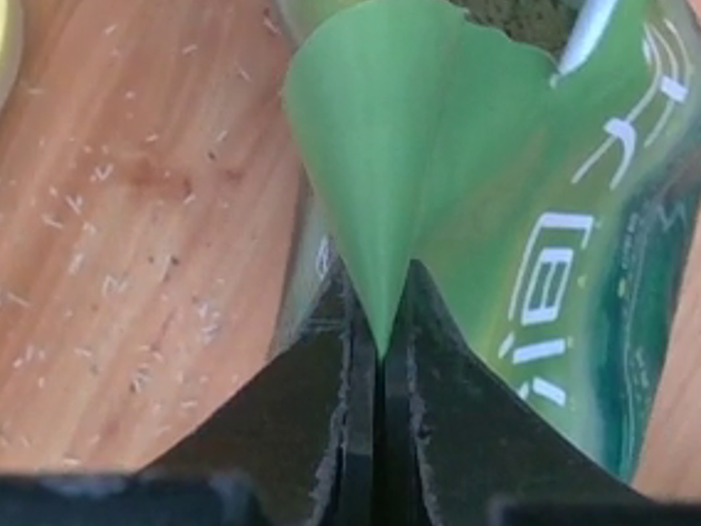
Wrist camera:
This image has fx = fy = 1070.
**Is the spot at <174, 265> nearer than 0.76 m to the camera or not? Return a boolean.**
True

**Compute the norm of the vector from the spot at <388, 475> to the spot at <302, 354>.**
0.024 m

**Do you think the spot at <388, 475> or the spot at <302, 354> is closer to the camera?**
The spot at <388, 475>

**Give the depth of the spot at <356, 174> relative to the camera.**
0.121 m

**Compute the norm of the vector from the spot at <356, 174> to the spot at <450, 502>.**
0.056 m

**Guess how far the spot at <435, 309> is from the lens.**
0.121 m

